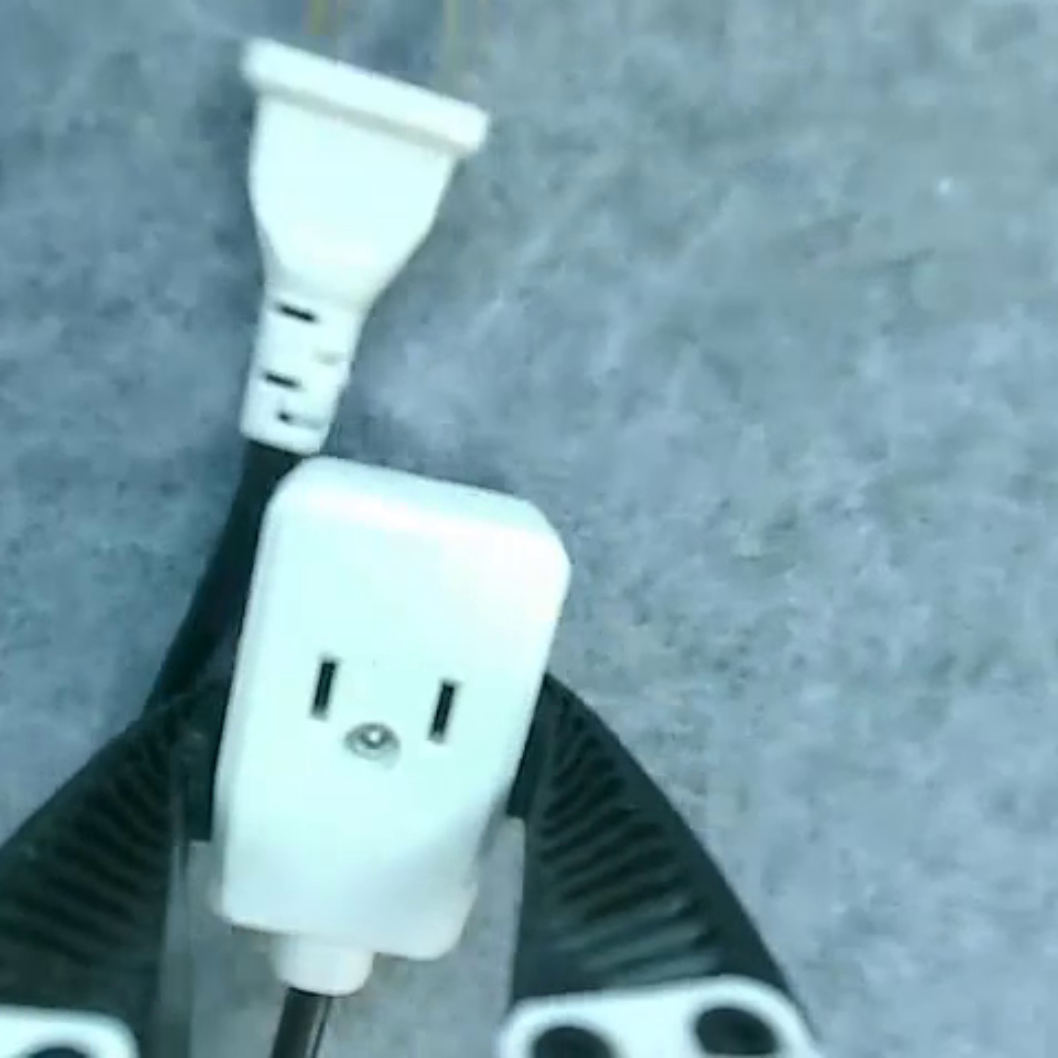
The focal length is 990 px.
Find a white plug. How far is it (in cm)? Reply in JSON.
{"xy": [404, 594], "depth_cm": 9.7}
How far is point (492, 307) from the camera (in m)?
0.111
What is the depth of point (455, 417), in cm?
11.4
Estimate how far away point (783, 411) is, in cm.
11.4
